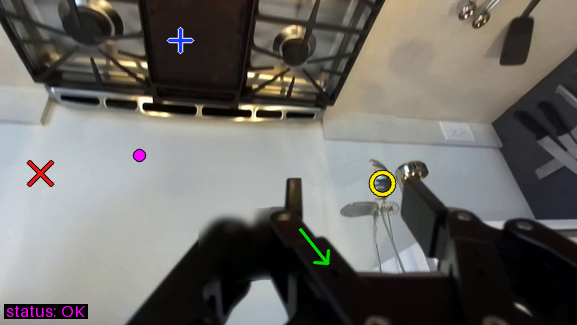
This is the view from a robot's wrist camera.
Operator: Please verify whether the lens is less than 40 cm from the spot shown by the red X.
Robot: no
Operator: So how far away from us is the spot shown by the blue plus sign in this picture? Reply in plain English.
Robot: The camera is separated from the spot shown by the blue plus sign by 72.4 cm.
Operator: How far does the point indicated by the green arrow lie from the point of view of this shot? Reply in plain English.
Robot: The range from the camera to the point indicated by the green arrow is 9.3 cm.
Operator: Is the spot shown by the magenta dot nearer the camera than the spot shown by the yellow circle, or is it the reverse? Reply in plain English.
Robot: In this photo, of the spot shown by the magenta dot and the spot shown by the yellow circle, the one closer to the camera is the spot shown by the yellow circle.
